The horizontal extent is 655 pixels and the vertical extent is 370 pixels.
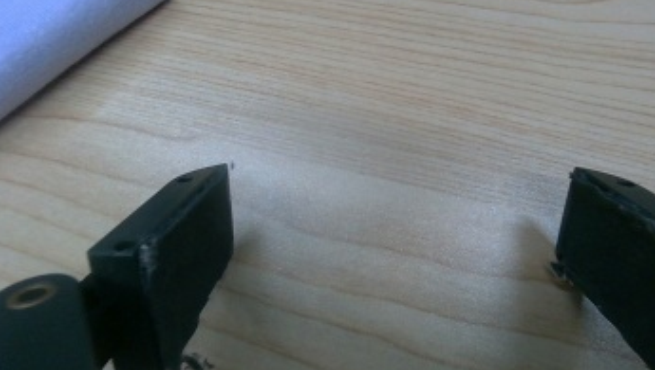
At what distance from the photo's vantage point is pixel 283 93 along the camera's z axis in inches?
4.90

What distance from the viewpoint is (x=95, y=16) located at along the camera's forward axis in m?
0.13

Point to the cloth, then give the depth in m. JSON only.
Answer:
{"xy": [38, 25], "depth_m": 0.121}

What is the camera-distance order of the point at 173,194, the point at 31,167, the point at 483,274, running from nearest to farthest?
the point at 173,194 → the point at 483,274 → the point at 31,167

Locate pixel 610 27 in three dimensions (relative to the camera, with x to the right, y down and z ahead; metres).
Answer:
(0.096, -0.053, 0.131)

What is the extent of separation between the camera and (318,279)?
0.10 m

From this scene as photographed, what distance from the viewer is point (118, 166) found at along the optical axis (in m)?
0.12

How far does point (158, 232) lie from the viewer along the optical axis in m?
0.06

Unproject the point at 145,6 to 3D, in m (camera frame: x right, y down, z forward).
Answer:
(-0.060, -0.059, 0.137)

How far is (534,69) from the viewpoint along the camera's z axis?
0.12m

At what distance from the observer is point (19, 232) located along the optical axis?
10.9 centimetres

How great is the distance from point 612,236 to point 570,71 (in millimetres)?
74

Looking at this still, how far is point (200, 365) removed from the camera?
0.302ft

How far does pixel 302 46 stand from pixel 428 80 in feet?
0.14

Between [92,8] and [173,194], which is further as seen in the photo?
[92,8]

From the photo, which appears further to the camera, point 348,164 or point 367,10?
point 367,10

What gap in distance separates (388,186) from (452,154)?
0.02 m

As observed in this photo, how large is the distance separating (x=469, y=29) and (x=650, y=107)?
2.34 inches
